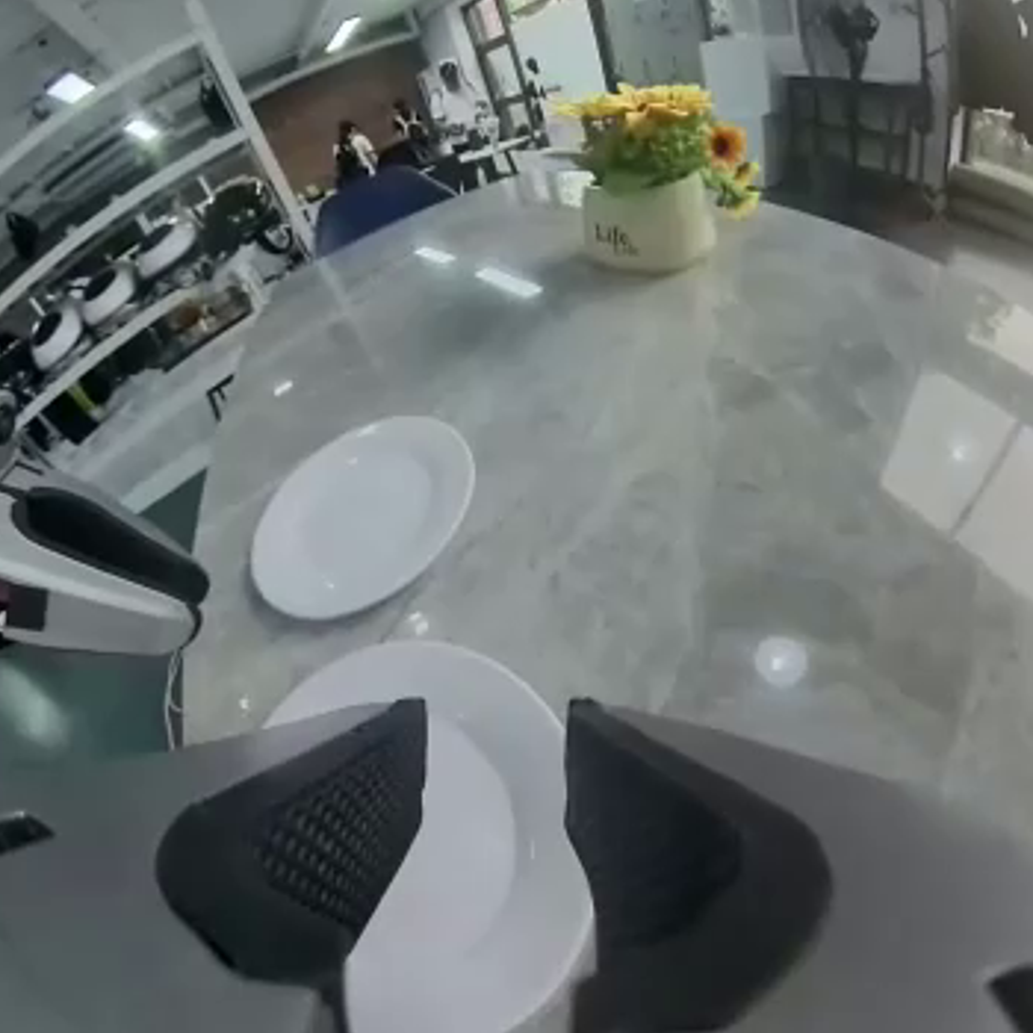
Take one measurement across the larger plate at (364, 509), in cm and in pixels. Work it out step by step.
Physical size ≈ 15.8 cm
Edges: (254, 591), (467, 449)
Apparent size = √((467 - 254)² + (591 - 449)²) = 256 px
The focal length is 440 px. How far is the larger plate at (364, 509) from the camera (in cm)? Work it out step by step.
Distance from the camera = focal length × physical size / apparent size = 440 × 15.8 / 256 = 27.2 cm
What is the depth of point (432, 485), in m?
0.266
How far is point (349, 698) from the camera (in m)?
0.173
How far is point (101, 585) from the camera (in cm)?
13.1
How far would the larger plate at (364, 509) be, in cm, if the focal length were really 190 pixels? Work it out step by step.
Distance from the camera = focal length × physical size / apparent size = 190 × 15.8 / 256 = 11.7 cm
